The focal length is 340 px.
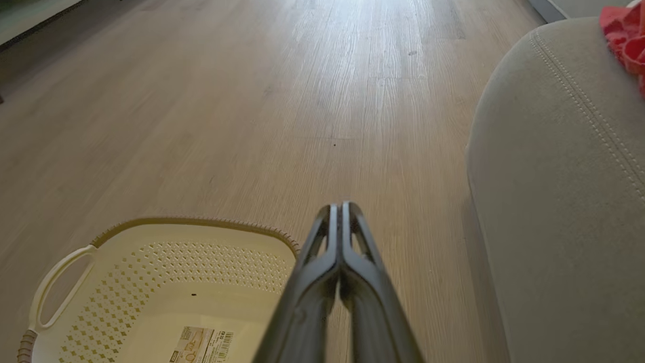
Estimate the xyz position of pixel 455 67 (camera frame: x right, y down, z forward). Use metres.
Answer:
(0.418, -0.357, 1.009)

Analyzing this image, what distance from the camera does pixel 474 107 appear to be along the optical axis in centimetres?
85.9

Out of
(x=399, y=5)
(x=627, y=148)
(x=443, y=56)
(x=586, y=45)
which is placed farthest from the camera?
(x=399, y=5)

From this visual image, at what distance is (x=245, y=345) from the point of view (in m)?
0.49

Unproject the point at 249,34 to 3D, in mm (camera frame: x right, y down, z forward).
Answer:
(-286, -576, 1282)

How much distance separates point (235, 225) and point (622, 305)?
389 millimetres

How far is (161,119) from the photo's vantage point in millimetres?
920

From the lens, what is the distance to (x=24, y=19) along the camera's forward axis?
104.4cm

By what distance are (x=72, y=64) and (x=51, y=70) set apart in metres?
0.07

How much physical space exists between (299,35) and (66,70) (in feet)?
2.75

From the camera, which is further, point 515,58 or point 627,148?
point 515,58

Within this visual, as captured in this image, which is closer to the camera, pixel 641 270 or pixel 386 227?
pixel 641 270

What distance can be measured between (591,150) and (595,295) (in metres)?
0.12

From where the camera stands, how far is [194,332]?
0.51 m

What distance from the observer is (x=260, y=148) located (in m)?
0.81

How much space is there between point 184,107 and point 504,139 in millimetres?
845

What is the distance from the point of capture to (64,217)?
70.6cm

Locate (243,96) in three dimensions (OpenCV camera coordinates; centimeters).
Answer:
(-23.0, -25.1, 97.7)

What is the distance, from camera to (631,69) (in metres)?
0.26

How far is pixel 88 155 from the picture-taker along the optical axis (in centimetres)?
84.0

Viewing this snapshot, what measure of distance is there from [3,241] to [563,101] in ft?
3.17

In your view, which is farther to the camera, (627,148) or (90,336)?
(90,336)

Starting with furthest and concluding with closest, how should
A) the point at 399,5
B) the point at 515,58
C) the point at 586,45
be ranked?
the point at 399,5
the point at 515,58
the point at 586,45
